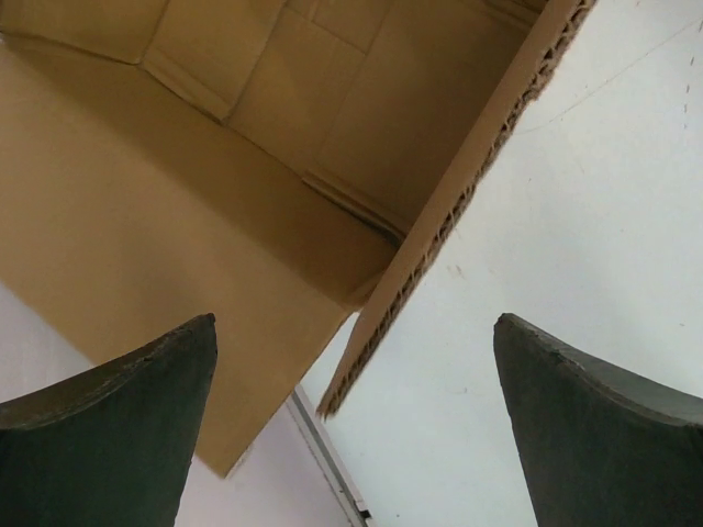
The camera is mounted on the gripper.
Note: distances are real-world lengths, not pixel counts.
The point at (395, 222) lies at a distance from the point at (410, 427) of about 17 cm.
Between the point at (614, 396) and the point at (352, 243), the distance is 24 cm.
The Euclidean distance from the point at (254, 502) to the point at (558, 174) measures 35 cm.
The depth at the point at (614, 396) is 8 cm.
